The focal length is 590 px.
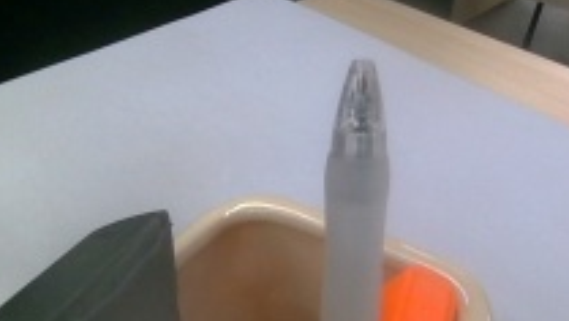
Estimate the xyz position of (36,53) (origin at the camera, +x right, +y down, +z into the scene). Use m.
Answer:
(-0.335, -0.146, 0.883)

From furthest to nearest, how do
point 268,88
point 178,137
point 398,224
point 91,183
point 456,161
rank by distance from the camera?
point 268,88 > point 178,137 > point 91,183 > point 456,161 > point 398,224

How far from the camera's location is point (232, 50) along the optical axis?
1.570 feet

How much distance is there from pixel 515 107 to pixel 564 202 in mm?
96

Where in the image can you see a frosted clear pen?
(352, 284)

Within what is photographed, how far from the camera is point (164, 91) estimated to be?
0.438 m

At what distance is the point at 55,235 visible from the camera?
0.327m

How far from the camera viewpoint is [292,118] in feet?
1.276

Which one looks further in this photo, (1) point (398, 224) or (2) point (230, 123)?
(2) point (230, 123)

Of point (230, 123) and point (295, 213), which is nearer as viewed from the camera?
point (295, 213)

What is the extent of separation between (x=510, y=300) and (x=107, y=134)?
27.2cm

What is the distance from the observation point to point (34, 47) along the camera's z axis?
87.6 centimetres

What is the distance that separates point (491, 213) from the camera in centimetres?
29.5

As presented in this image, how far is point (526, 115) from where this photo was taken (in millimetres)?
361

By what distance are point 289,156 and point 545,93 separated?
204mm

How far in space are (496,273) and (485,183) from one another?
0.067 meters

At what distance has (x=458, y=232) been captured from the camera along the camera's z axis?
0.287 metres

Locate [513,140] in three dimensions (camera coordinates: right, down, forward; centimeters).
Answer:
(13.8, -1.3, 34.4)
